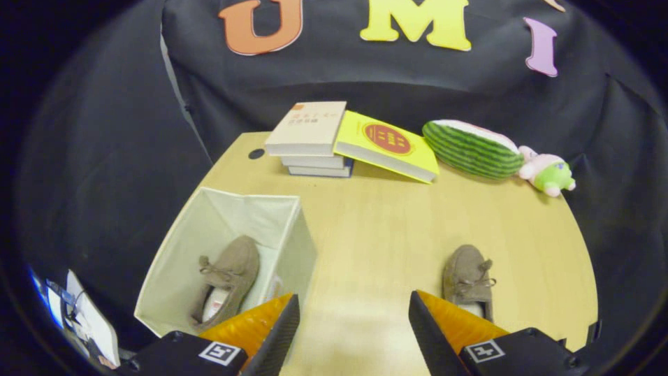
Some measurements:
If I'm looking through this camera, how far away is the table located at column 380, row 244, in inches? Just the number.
16.7
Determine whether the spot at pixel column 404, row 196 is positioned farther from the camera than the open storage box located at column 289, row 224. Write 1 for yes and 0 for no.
1
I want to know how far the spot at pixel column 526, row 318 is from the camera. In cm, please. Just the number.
23.6
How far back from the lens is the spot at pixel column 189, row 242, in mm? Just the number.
317
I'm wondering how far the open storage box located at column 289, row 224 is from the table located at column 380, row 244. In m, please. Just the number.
0.225
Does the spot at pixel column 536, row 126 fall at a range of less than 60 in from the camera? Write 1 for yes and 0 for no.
1
